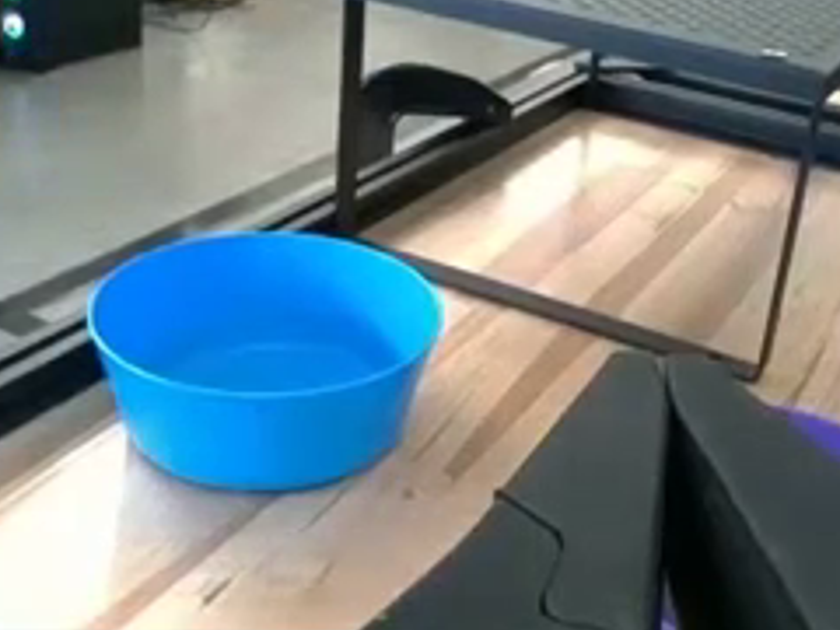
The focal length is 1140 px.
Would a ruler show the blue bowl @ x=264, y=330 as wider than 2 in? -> Yes
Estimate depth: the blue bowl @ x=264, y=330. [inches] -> 17.0 in
